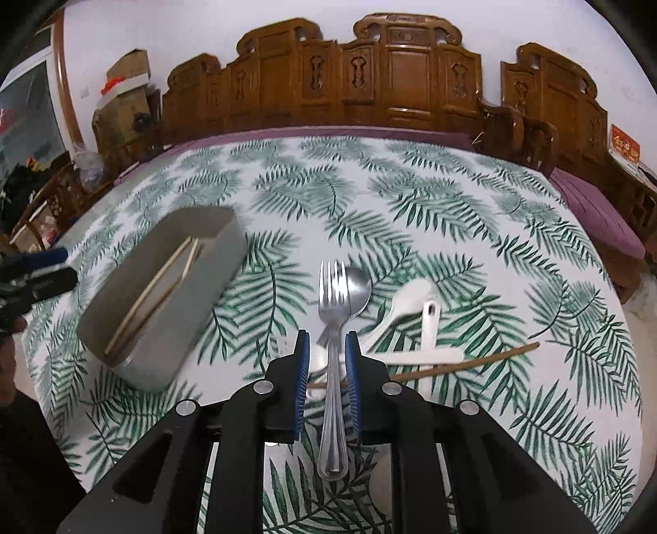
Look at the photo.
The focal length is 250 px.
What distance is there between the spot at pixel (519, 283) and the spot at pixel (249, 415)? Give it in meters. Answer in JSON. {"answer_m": 0.281}
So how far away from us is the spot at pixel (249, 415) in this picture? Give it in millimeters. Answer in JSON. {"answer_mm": 64}
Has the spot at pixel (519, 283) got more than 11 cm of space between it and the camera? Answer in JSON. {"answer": true}
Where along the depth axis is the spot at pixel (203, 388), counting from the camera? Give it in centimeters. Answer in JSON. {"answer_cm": 17.6}
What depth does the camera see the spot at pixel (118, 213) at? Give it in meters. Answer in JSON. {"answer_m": 0.465}
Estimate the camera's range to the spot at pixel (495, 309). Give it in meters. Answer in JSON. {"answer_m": 0.202}
